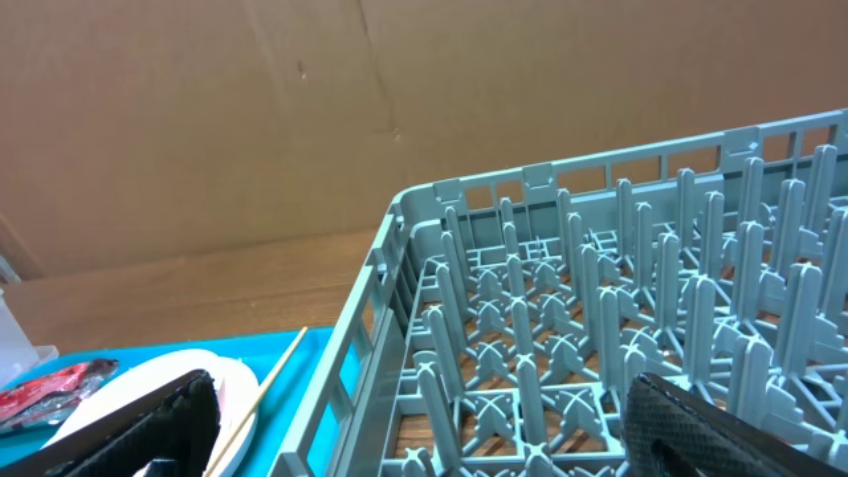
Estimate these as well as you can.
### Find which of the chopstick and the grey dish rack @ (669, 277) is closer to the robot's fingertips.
grey dish rack

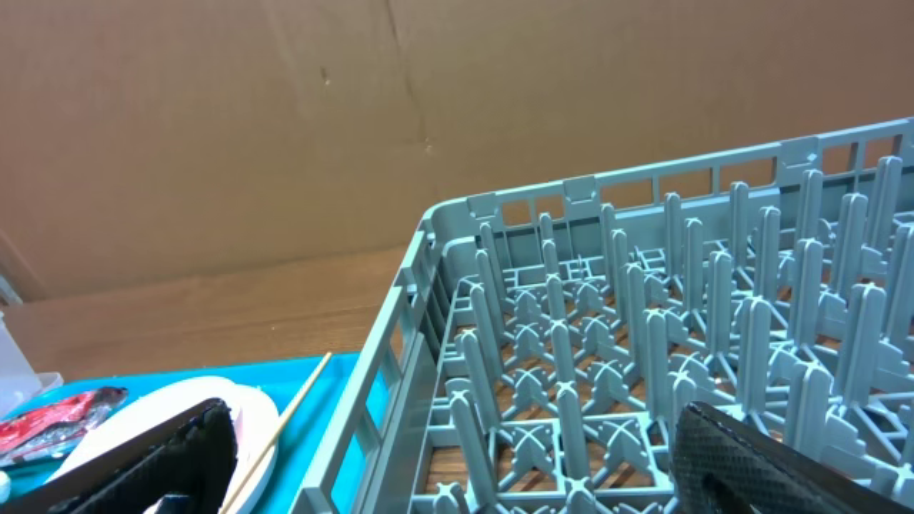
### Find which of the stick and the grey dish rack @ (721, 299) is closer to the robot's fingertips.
grey dish rack

